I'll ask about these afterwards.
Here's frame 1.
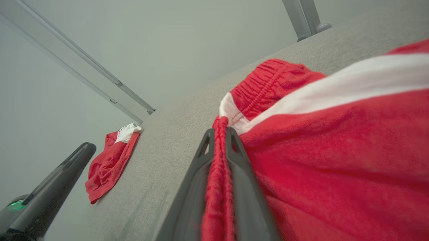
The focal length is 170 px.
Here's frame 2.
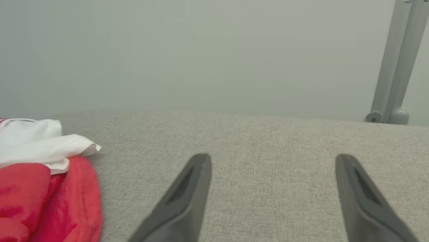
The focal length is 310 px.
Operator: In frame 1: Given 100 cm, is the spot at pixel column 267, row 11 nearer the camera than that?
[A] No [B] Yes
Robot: B
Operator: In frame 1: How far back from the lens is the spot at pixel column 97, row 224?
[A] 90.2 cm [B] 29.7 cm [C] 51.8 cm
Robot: B
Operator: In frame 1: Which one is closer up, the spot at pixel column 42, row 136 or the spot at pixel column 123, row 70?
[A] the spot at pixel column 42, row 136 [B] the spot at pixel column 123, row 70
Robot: A
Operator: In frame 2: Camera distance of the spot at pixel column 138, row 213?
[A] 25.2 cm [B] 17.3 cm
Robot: A
